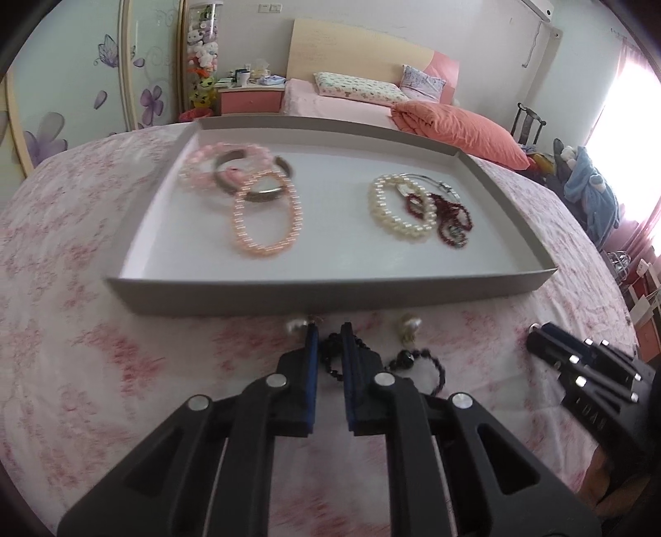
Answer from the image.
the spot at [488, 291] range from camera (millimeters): 151
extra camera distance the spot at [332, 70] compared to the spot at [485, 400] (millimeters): 1415
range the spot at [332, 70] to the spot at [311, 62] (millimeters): 179
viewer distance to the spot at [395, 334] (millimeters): 138
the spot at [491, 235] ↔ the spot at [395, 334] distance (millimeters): 166
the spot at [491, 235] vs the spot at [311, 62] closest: spot at [491, 235]
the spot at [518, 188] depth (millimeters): 349
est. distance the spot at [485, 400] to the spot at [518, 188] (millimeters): 408
